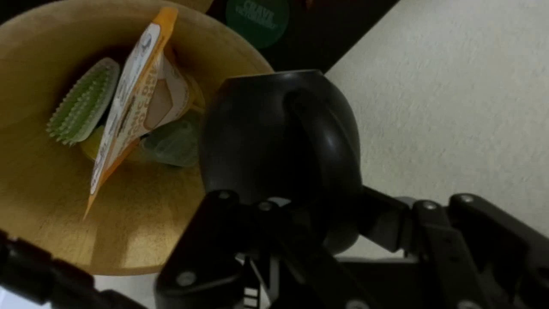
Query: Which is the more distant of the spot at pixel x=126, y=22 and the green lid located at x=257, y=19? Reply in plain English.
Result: The green lid located at x=257, y=19, I'd say.
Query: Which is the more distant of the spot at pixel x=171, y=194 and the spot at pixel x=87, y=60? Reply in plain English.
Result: The spot at pixel x=171, y=194, I'd say.
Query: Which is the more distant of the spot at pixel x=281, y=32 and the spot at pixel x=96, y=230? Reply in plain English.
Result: The spot at pixel x=281, y=32, I'd say.
